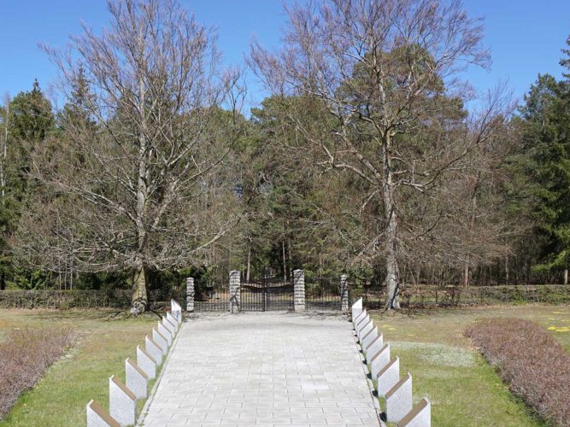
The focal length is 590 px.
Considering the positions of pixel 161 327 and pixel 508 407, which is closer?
pixel 508 407

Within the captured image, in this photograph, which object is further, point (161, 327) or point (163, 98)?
point (163, 98)

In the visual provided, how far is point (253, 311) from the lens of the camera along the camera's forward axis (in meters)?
27.4

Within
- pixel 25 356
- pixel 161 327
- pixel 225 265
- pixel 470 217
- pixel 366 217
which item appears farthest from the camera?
pixel 225 265

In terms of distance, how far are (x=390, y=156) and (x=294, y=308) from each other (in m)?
8.10

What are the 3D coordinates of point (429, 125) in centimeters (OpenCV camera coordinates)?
(722, -443, 3007)

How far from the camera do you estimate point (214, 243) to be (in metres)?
27.5

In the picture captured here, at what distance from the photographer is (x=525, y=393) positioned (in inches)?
429

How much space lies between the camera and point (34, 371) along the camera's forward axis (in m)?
12.6

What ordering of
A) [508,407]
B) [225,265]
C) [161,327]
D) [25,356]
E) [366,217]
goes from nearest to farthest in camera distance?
[508,407]
[25,356]
[161,327]
[366,217]
[225,265]

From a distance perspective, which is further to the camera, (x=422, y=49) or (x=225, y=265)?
(x=225, y=265)

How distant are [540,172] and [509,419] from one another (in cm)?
3174

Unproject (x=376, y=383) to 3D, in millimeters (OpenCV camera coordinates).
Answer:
(1853, 3467, 12058)

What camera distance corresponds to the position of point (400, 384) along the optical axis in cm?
942

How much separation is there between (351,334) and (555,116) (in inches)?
1076

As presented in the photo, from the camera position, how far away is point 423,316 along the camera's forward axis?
2585cm

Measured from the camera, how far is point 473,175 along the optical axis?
2636 cm

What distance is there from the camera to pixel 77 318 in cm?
2560

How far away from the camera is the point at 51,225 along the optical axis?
26224 mm

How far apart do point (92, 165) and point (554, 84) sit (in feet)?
111

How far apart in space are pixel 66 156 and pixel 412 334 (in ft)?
62.1

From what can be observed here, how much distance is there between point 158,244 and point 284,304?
7.71m

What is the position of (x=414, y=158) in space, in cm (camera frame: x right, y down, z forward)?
(617, -262, 2853)
